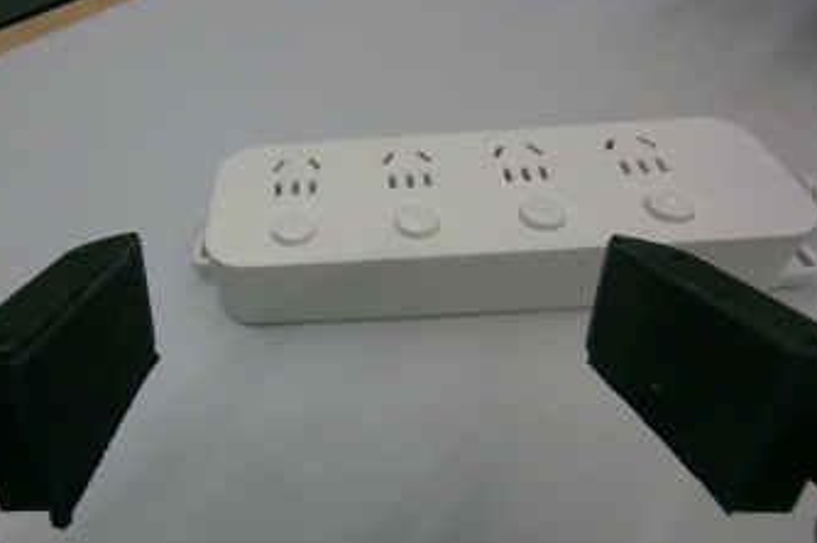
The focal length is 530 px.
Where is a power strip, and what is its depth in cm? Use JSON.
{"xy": [453, 223], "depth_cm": 18.0}
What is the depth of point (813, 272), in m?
0.182
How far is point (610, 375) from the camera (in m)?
0.094
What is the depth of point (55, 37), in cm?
40.0
